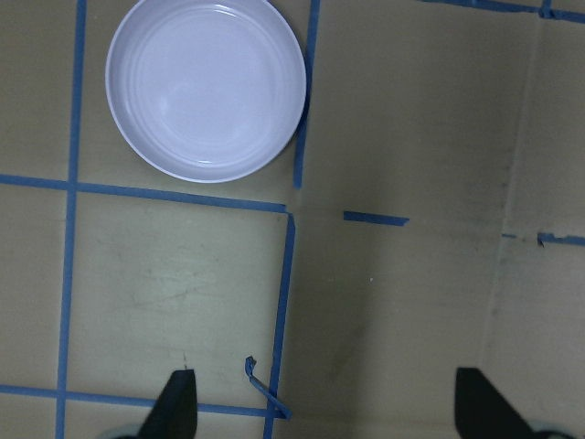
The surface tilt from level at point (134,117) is 29 deg.
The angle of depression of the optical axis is 83 deg.
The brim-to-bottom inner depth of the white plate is 19 mm.
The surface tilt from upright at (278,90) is 74 deg.
